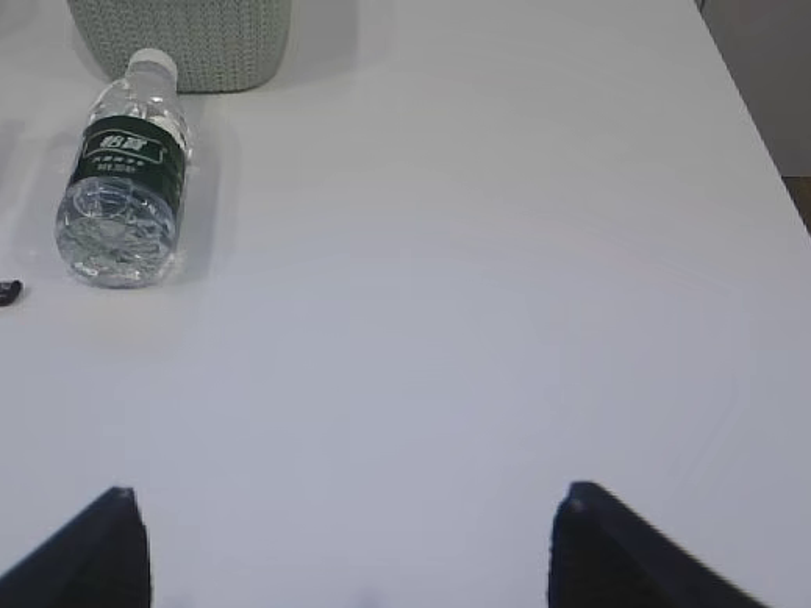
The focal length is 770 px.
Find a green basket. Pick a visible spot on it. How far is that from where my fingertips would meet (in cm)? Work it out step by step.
Where the fingertips would meet: pixel (346, 506), depth ≈ 12.1 cm
Green basket: pixel (182, 35), depth ≈ 50.1 cm
Forward = object depth - fingertip depth = 50.1 - 12.1 = 38.0 cm
Right of the fingertips ≈ -11.0 cm
Down from the fingertips ≈ -22.7 cm
Distance = √(forward² + right² + down²) = √(38.0² + (-11.0)² + (-22.7)²) = 45.6 cm
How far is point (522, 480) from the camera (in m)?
0.364
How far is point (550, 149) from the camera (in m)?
0.520
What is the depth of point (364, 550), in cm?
34.1
